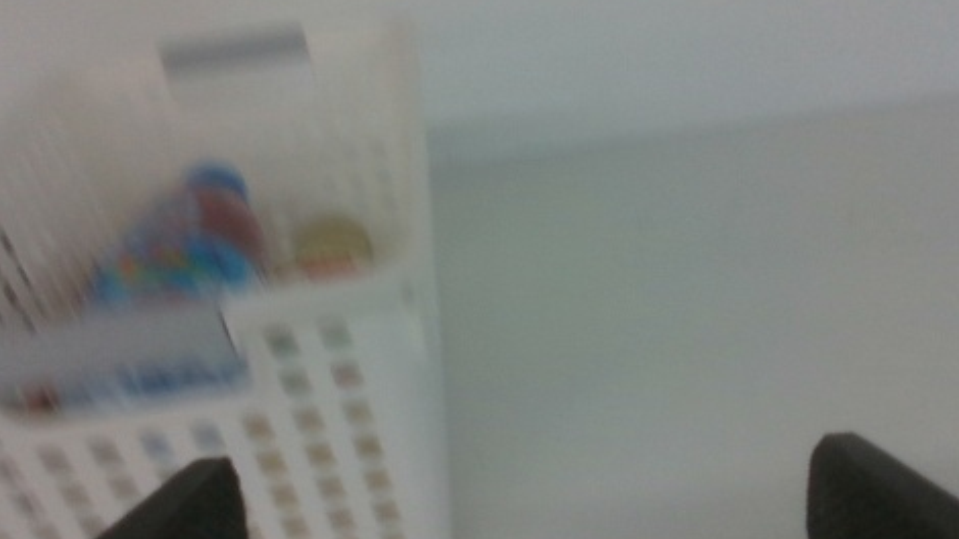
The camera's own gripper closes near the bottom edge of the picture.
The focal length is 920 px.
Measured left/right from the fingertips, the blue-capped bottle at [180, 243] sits 133 millimeters left.
